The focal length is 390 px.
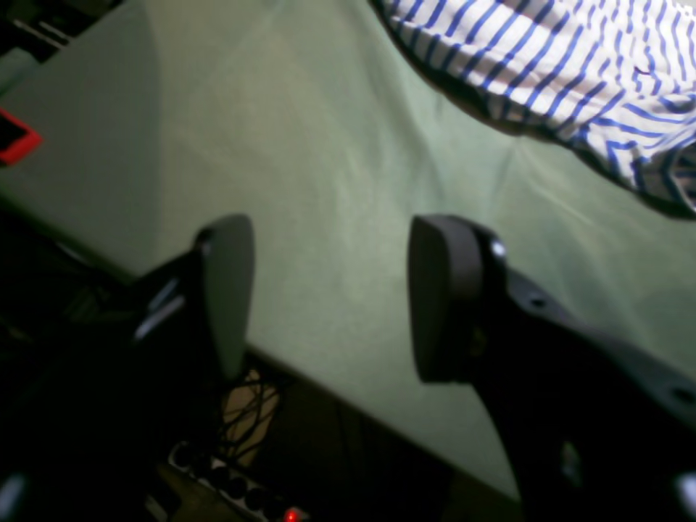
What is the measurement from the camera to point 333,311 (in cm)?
25.4

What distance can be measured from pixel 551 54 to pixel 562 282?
0.644 ft

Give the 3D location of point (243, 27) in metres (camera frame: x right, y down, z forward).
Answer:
(-0.091, -0.201, 0.337)

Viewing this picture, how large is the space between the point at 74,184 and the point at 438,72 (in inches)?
11.91

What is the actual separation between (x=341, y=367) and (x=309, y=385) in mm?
22

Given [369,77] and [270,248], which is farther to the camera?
[369,77]

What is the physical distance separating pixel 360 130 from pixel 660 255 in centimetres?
25.0

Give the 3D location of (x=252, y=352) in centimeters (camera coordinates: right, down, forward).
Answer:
(-5.9, 5.6, 23.9)

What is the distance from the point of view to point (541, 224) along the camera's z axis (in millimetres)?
302

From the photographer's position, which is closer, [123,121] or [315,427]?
[123,121]

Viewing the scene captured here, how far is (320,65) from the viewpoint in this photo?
0.333m

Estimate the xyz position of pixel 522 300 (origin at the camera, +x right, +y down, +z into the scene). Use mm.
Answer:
(34, 8, 79)

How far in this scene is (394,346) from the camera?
0.822 ft

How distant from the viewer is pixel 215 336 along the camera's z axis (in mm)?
90

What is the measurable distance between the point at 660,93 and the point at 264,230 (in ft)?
1.271

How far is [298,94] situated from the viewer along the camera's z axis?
0.317 m

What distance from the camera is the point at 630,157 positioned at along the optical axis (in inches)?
13.05

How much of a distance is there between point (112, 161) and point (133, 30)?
5.10 inches

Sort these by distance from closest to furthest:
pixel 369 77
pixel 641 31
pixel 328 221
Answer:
pixel 328 221 → pixel 369 77 → pixel 641 31

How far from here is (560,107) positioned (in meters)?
0.330

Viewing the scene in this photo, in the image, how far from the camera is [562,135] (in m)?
0.336

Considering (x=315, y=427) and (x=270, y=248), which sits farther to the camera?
(x=315, y=427)

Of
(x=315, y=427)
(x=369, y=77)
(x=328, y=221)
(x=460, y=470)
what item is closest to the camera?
(x=460, y=470)
